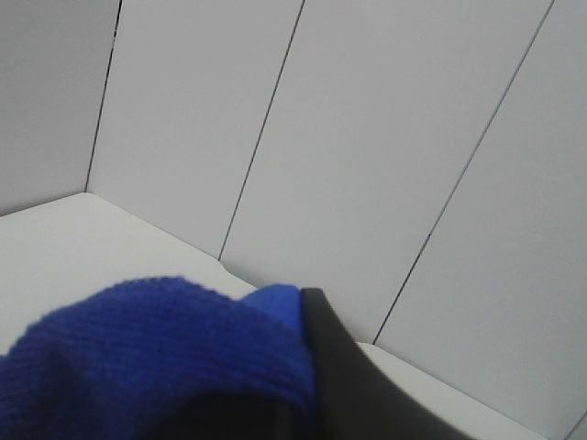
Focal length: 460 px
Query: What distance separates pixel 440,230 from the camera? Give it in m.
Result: 0.812
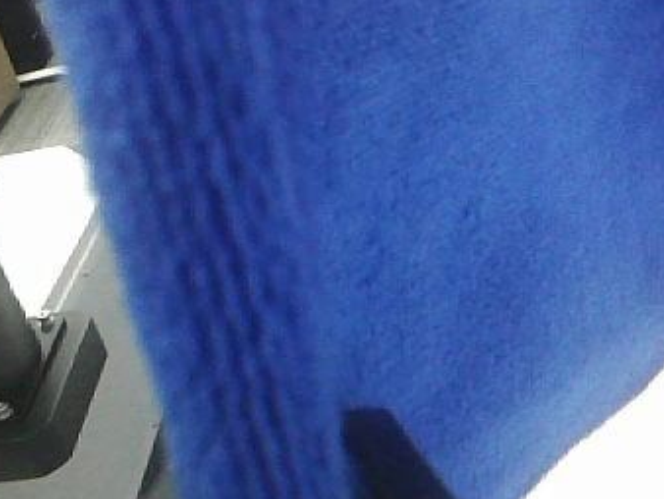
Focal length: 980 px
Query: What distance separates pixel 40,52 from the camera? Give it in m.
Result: 3.490
